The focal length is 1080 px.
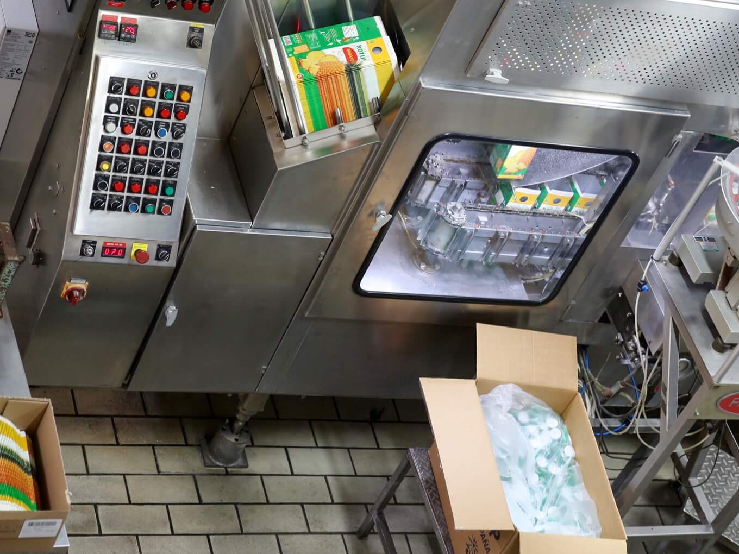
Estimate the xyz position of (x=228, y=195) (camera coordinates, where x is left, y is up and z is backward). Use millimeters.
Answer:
(470, 272, -3628)

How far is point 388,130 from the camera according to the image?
345cm

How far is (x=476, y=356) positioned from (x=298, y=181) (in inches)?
43.6

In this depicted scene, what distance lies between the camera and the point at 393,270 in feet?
13.0

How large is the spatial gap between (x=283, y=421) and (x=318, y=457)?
0.71 feet

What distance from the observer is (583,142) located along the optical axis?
3.65 metres

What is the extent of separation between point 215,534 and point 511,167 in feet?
5.56

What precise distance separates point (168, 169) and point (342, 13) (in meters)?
0.78

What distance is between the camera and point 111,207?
340cm

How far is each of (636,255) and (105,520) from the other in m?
2.16

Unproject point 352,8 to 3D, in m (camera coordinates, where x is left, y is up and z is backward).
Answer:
(0.06, 0.90, -3.61)

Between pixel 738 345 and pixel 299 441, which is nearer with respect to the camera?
pixel 738 345

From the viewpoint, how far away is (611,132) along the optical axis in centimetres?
364

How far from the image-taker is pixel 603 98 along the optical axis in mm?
3574

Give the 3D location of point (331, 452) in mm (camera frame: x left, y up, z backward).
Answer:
(153, -710, -4398)

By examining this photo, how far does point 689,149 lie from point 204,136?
1751mm

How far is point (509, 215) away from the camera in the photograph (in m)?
3.92

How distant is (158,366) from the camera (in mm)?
3872

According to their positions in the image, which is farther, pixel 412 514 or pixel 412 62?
pixel 412 514

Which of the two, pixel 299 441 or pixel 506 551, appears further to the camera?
pixel 299 441

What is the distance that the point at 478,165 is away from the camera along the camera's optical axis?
3808mm
